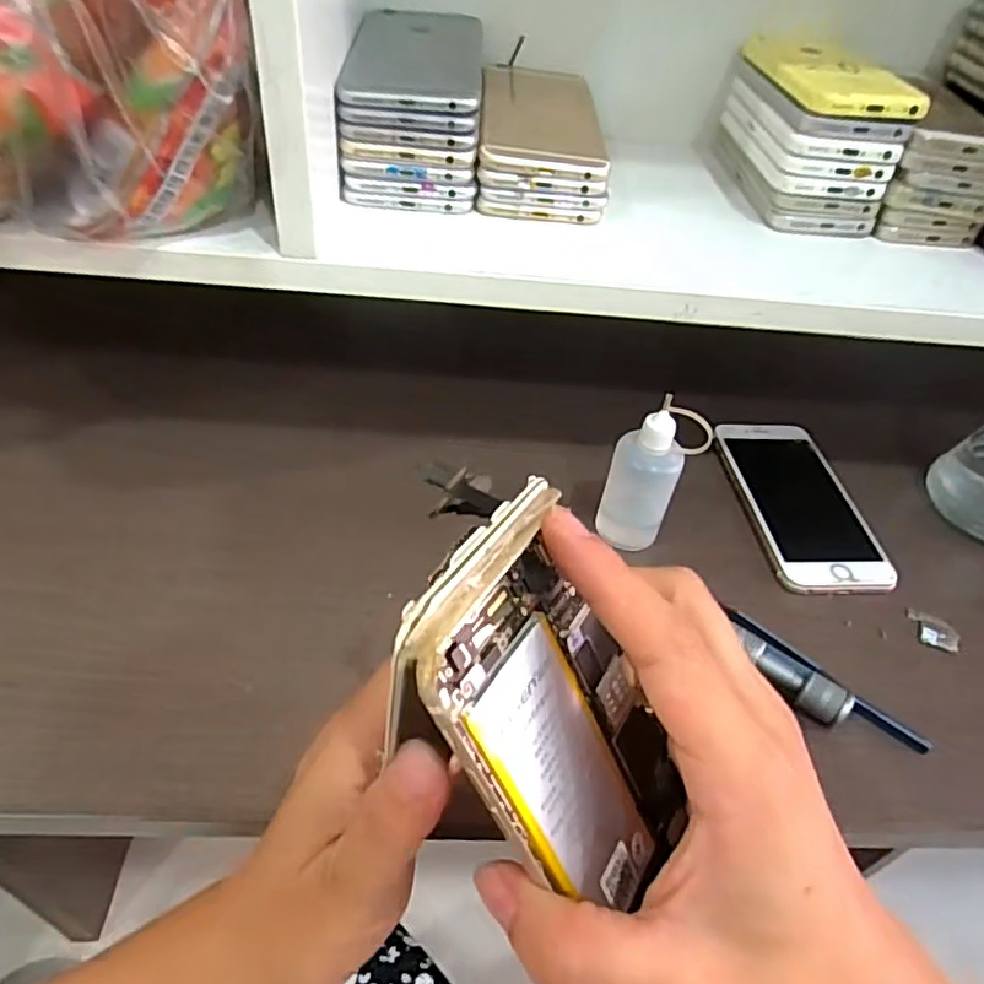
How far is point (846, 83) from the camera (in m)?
0.37
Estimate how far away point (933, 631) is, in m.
0.36
